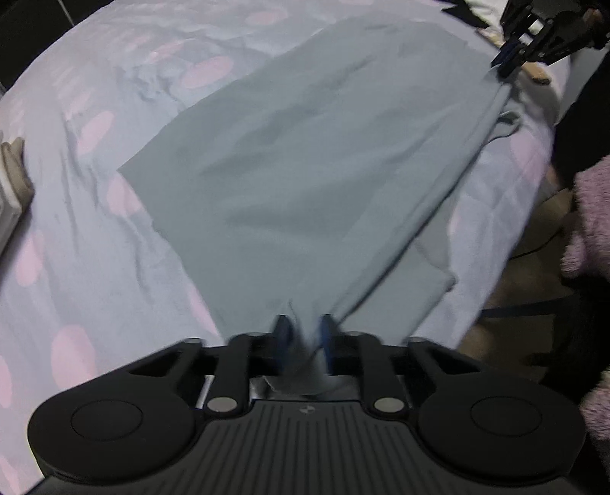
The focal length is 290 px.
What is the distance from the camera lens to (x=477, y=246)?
0.651ft

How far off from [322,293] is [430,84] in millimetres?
269

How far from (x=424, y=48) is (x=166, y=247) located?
0.41 m

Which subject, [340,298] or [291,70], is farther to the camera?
[291,70]

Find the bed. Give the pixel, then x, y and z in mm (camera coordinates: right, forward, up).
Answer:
(95,236), at (-205, 217, 18)

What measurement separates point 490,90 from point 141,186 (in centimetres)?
42.3

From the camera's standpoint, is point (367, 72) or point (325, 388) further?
point (367, 72)

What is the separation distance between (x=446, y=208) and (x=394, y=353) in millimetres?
164

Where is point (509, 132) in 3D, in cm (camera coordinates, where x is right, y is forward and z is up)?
(23.4, 24.0, 14.1)

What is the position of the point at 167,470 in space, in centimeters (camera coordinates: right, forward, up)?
(-2.7, 3.8, -4.2)

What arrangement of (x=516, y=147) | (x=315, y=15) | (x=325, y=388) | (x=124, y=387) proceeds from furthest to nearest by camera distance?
1. (x=315, y=15)
2. (x=516, y=147)
3. (x=325, y=388)
4. (x=124, y=387)

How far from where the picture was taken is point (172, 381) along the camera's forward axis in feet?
0.21

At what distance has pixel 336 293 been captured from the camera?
7.10 inches

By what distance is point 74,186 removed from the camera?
241mm

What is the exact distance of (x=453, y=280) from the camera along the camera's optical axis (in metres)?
0.19

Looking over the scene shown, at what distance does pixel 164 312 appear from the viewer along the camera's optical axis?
19.2cm

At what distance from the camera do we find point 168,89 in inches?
11.23

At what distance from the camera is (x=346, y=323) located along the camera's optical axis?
0.582 ft
